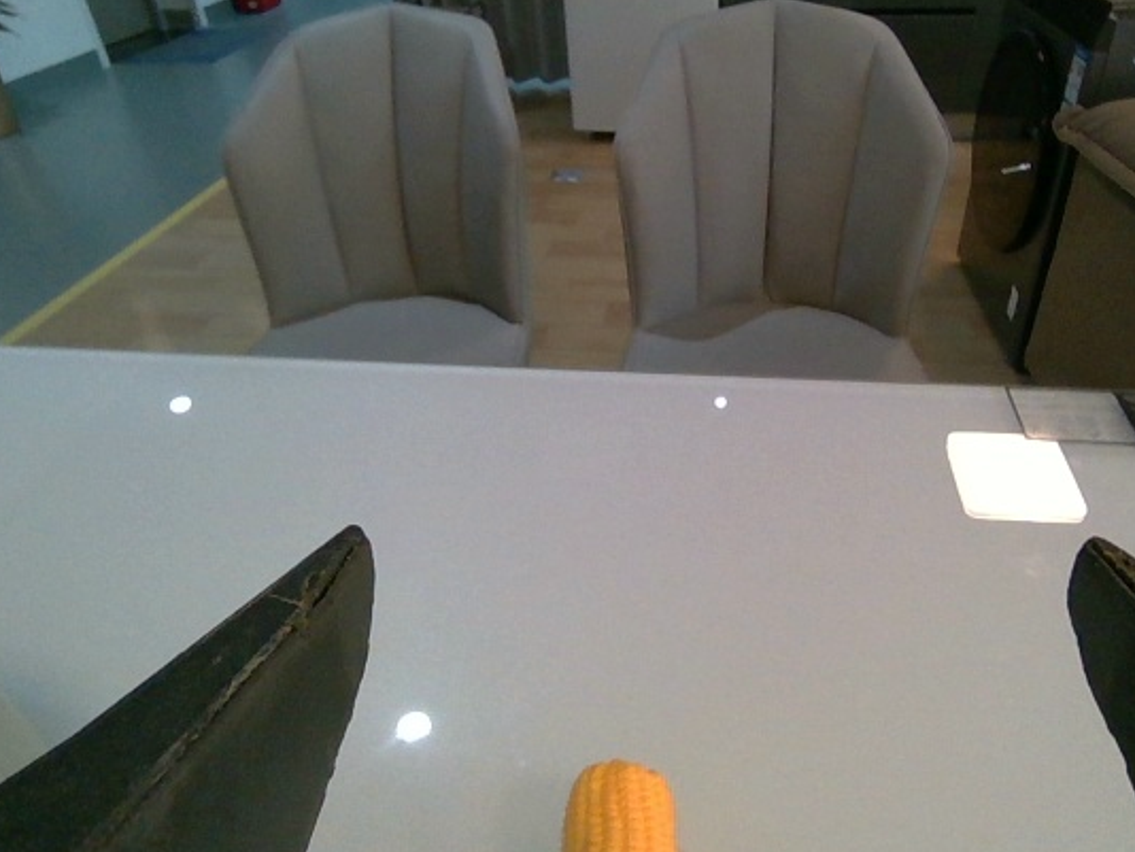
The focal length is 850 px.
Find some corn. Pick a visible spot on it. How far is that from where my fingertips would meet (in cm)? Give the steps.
Where the fingertips would meet: at (717, 563), depth ≈ 10.0 cm
Corn: at (619, 821), depth ≈ 35.8 cm
Ahead = object depth - fingertip depth = 35.8 - 10.0 = 25.8 cm
Right of the fingertips ≈ -2.1 cm
Down from the fingertips ≈ 16.8 cm
Total distance = √(ahead² + right² + down²) = √(25.8² + (-2.1)² + 16.8²) = 30.9 cm
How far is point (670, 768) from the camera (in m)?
0.445
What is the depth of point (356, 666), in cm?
9.5
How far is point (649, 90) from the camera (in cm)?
109.8
